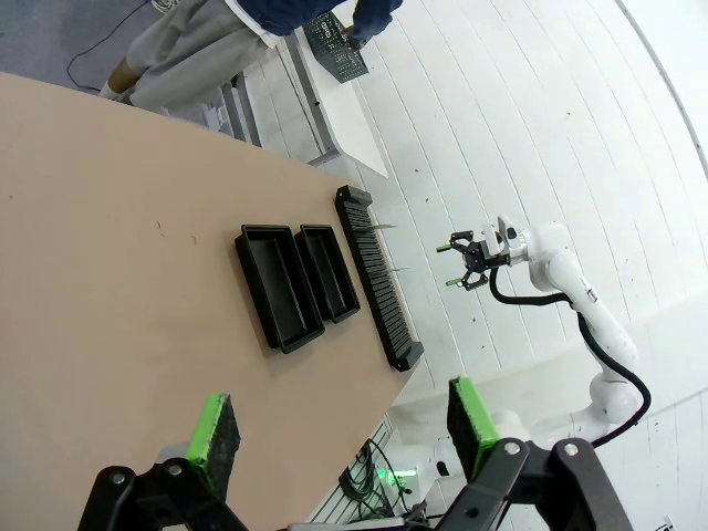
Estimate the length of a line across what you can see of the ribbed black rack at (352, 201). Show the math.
Actual size ~ 47.7 cm
Edge pixels: (347, 186), (410, 367)
Size in the image = sqrt((410 - 347)**2 + (367 - 186)**2) = 192 px
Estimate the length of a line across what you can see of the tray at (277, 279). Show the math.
Actual size ~ 19.0 cm
Edge pixels: (258, 225), (300, 347)
Size in the image = sqrt((300 - 258)**2 + (347 - 225)**2) = 129 px
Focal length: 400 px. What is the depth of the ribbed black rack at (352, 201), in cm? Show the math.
Depth = focal length * actual size / size in the image = 400 * 47.7 / 192 = 99.4 cm
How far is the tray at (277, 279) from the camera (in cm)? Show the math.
Depth = focal length * actual size / size in the image = 400 * 19.0 / 129 = 58.9 cm
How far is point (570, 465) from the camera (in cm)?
8.3
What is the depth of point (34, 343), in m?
0.248
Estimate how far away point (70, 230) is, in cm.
31.3
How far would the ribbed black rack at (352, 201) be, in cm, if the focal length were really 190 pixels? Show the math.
Depth = focal length * actual size / size in the image = 190 * 47.7 / 192 = 47.2 cm
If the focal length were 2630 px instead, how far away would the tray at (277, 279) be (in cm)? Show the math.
Depth = focal length * actual size / size in the image = 2630 * 19.0 / 129 = 387.4 cm
